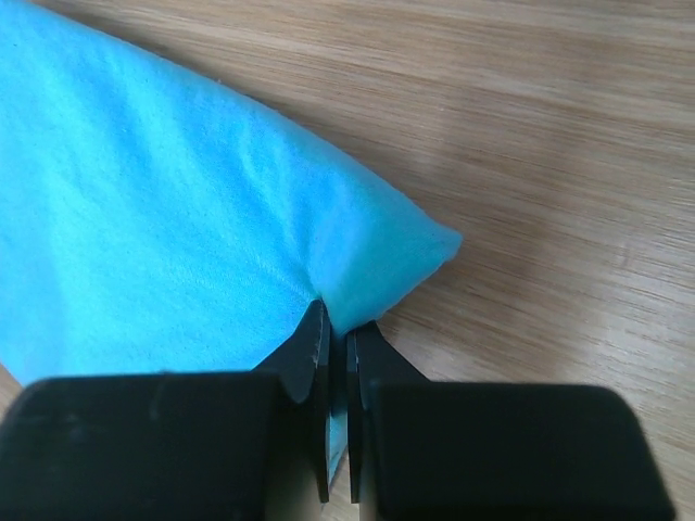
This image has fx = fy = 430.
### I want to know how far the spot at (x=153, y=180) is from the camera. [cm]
16.3 centimeters

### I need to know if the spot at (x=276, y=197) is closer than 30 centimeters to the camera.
Yes

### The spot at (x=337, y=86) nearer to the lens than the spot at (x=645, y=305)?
No

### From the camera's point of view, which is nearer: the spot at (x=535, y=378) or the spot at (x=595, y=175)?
The spot at (x=595, y=175)

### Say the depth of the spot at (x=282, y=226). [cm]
14.5 centimeters

